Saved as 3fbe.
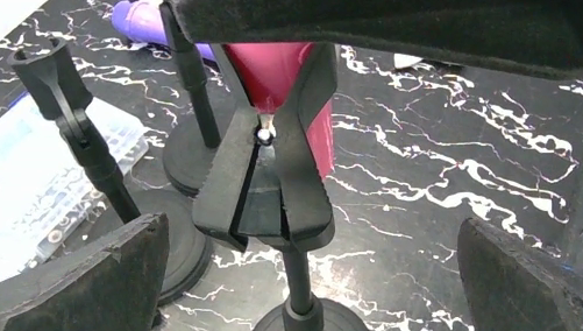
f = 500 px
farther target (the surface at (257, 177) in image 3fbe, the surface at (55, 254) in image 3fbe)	The surface at (55, 254) in image 3fbe.
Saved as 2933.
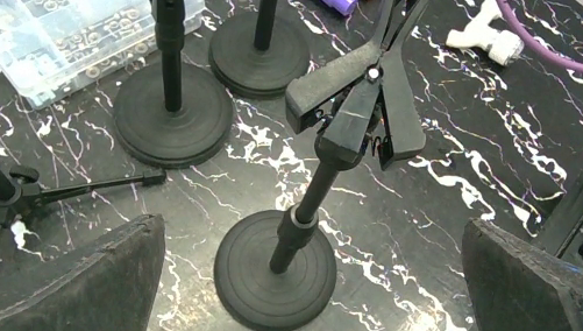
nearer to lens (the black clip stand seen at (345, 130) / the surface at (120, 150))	The black clip stand seen at (345, 130).
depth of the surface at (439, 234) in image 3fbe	467 mm.
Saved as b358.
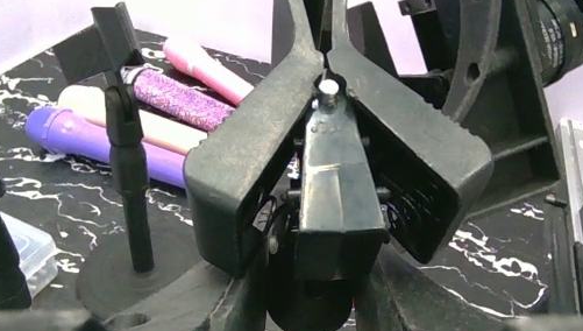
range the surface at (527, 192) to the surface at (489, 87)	50 mm.
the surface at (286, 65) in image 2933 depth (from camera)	542 mm.
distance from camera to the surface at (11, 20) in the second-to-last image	494 mm.
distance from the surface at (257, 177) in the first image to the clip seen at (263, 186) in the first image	3 mm.
